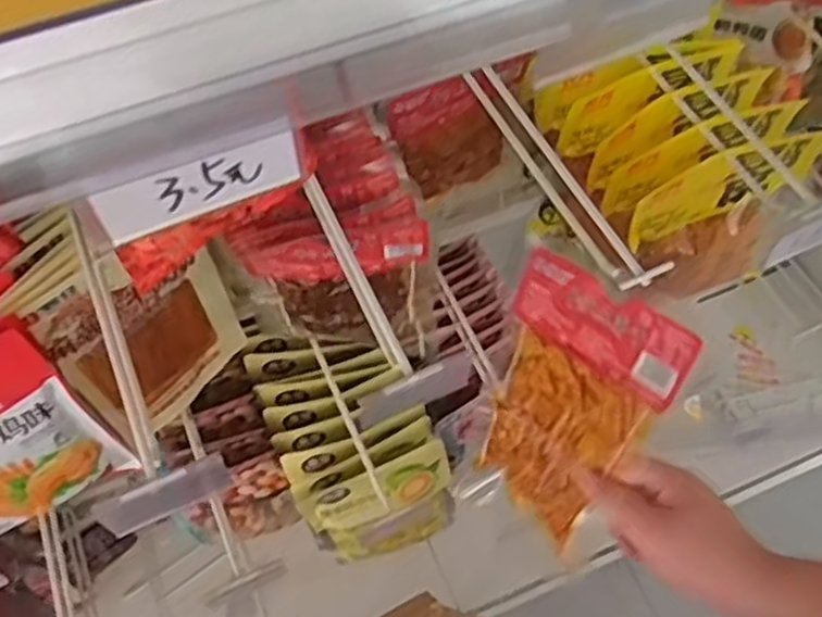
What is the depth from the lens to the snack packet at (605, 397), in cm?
62.8
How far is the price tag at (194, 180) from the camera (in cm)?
28.9
